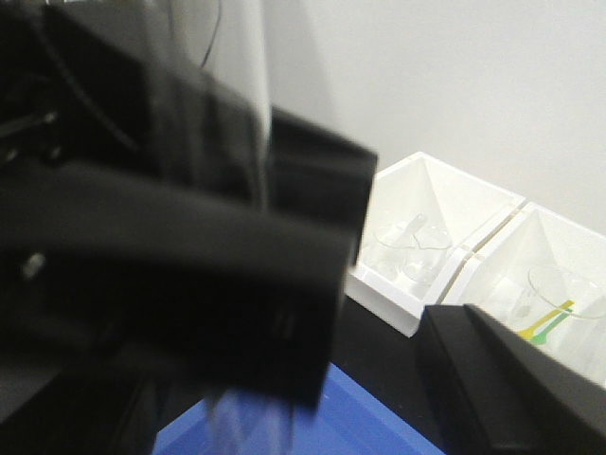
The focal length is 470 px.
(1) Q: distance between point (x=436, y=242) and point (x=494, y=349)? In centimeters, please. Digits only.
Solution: 59.8
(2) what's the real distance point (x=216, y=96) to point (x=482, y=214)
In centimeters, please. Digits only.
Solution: 58.0
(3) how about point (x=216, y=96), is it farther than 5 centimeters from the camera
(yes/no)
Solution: yes
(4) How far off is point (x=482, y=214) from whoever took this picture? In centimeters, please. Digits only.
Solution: 62.7
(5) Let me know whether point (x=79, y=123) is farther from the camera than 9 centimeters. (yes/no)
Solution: yes
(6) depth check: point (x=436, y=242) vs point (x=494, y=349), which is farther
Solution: point (x=436, y=242)
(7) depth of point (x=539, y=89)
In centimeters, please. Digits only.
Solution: 59.5
